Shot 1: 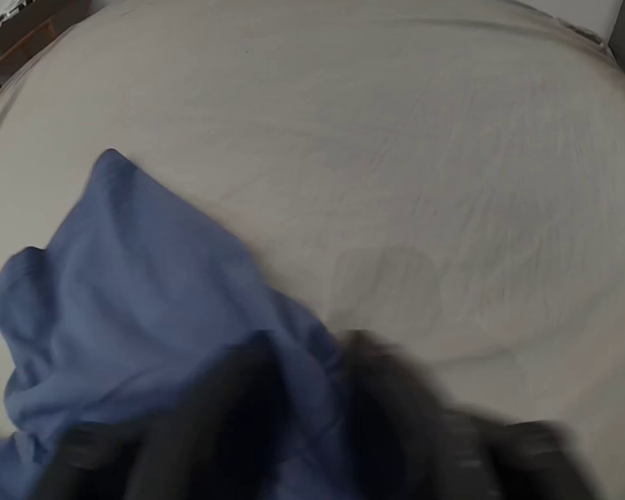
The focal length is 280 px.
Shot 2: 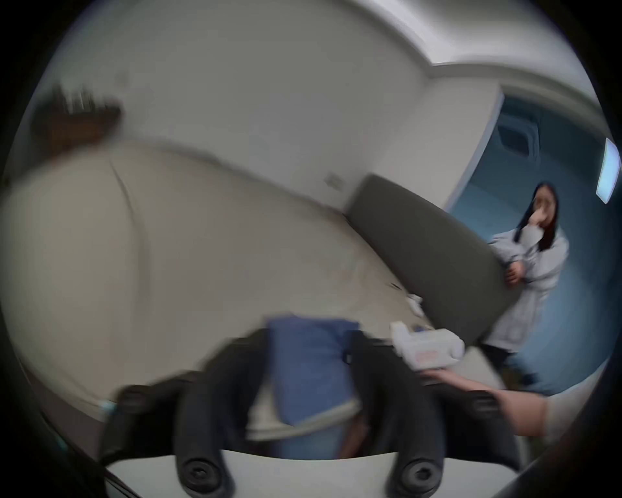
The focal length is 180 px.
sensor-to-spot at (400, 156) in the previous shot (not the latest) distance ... 159 mm
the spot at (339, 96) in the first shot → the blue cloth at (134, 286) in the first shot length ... 189 mm
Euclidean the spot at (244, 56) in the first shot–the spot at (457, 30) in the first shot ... 291 mm
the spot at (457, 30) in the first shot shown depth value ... 257 mm
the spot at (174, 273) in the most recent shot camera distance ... 281 mm
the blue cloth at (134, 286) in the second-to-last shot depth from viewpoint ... 127 mm
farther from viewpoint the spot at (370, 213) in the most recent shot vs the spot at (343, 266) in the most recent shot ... The spot at (370, 213) in the most recent shot
